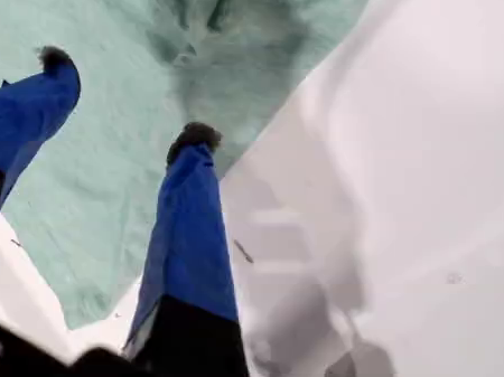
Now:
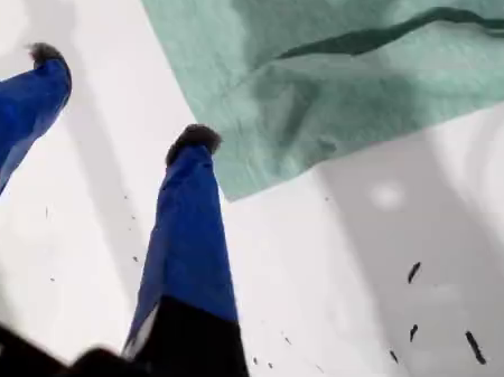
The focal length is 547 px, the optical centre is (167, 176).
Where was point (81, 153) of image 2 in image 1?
out of view
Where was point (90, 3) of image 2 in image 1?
out of view
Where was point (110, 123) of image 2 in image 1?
out of view
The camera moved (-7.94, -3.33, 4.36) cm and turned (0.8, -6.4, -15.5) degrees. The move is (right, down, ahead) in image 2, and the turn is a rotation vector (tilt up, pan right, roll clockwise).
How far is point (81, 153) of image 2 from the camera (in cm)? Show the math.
Same point in image 1: out of view, so can't triangulate
Depth by eye ≈ 37.0 cm
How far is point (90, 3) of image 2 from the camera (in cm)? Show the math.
Same point in image 1: out of view, so can't triangulate
Depth by eye ≈ 33.4 cm
